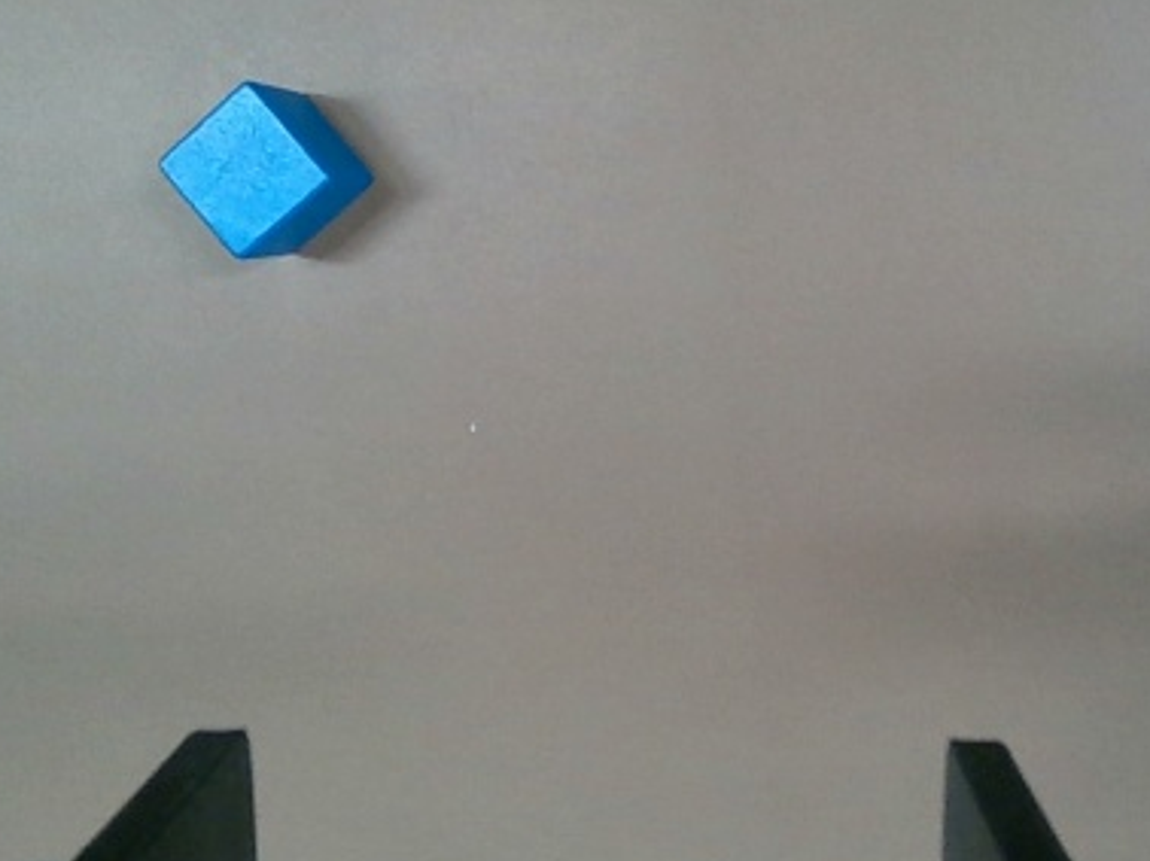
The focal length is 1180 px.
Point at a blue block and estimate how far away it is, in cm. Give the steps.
Location: (266, 168)
Opposite edges: (208, 223), (323, 119)
Apparent size = sqrt((323 - 208)^2 + (223 - 119)^2) = 155 px
Real size: about 6.1 cm
Depth = focal length * real size / apparent size = 1180 * 6.1 / 155 = 46.4 cm
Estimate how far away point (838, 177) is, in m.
0.472
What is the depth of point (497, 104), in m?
0.477
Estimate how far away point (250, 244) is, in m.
0.440
